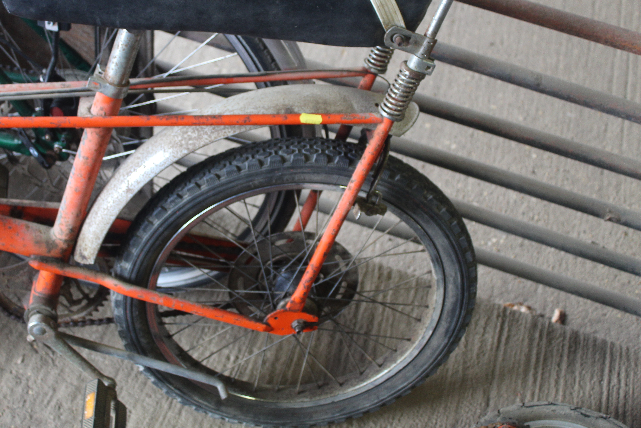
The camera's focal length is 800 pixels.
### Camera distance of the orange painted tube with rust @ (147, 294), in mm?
Its depth is about 1176 mm.

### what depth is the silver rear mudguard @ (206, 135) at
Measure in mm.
I'd estimate 1095 mm.

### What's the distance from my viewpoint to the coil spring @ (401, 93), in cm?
The coil spring @ (401, 93) sits about 99.2 cm away.

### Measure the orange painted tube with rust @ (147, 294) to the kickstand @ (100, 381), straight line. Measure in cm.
Estimated: 15.5 cm.

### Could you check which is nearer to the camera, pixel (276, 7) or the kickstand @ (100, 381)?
The closer one is pixel (276, 7).

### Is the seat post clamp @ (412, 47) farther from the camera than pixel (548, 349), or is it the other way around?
Pixel (548, 349).

